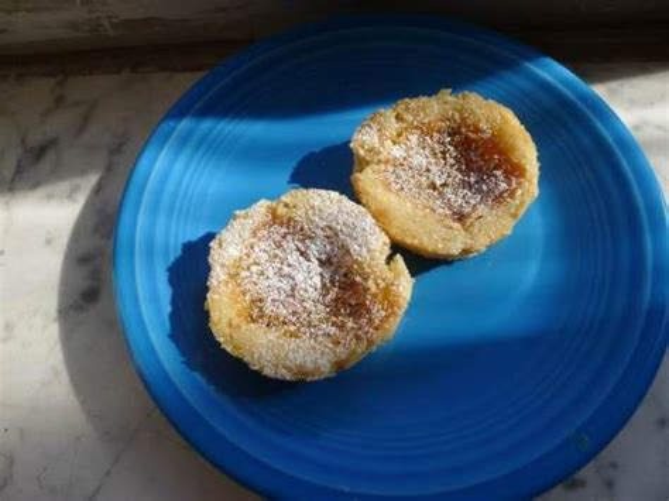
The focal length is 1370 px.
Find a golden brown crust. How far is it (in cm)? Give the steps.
Pixel: (304, 285)
Opposite edges: (208, 297), (408, 274)
Span in the image = √((408 - 208)² + (297 - 274)²) = 201 px
Physical span ≈ 6.8 cm
Distance from the camera = focal length × physical span / span in the image = 1370 × 6.8 / 201 = 46.3 cm
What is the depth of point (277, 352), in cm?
44.9
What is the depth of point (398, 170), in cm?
48.0
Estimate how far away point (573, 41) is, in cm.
54.2
